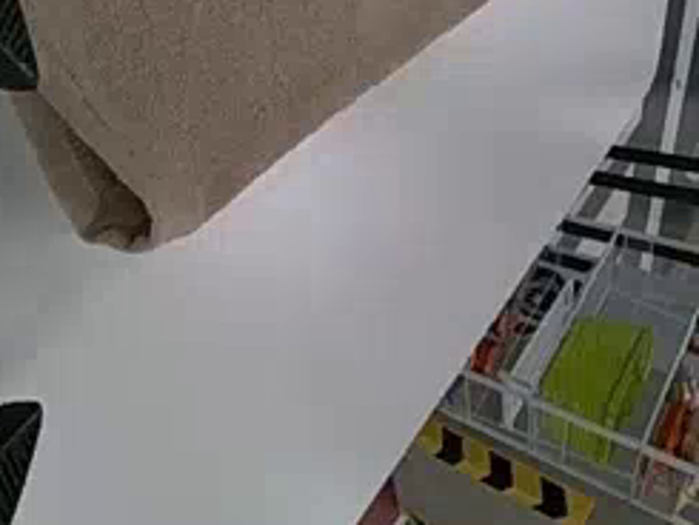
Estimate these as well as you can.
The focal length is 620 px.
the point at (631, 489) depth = 1.7 meters
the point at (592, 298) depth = 2.2 meters
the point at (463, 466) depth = 2.4 meters
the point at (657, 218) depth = 6.6 meters
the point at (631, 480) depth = 1.7 meters
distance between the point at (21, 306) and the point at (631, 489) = 1.8 meters
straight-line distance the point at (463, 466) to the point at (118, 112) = 2.3 meters
